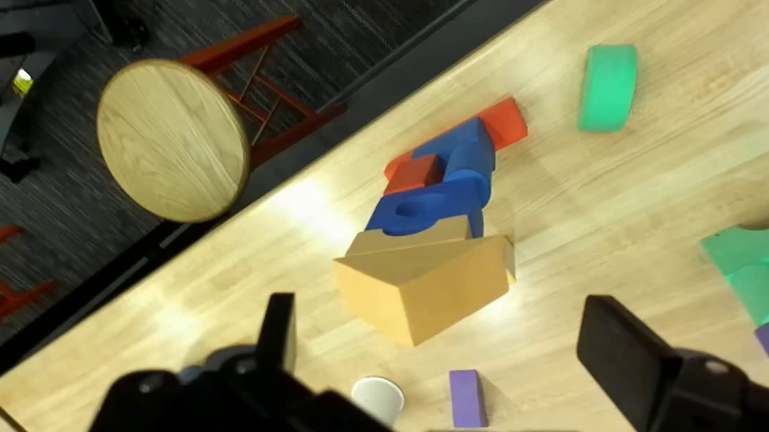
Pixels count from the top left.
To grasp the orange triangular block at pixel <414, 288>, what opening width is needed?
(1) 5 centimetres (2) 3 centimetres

1

